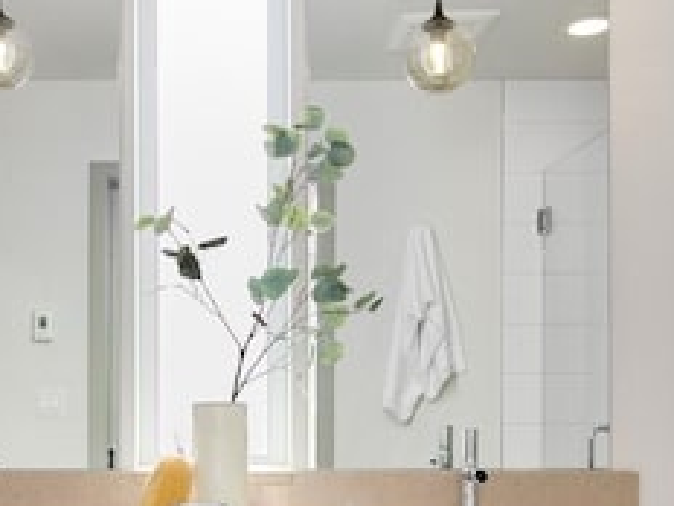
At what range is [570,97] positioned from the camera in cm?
251

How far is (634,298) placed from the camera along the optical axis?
2.47m

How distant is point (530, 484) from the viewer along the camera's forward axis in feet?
7.80

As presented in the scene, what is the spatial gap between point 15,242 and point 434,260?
3.09 feet

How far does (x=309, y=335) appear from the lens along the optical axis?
241cm

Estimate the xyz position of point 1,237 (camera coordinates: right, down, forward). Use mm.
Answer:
(-759, -37, 2370)

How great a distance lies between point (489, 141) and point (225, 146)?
0.59 meters

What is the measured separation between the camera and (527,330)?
2436mm

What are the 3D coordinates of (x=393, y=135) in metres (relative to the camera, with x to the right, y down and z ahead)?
(0.12, -0.26, 2.47)

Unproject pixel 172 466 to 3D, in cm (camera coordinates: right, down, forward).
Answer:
(-32, 42, 206)

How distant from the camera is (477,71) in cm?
250

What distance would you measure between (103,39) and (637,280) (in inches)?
51.9

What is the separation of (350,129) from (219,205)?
339 millimetres

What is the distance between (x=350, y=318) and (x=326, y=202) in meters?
0.27

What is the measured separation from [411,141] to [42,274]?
2.89 feet

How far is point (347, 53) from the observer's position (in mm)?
2484

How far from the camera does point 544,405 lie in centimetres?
242

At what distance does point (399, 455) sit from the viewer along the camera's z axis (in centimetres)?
236
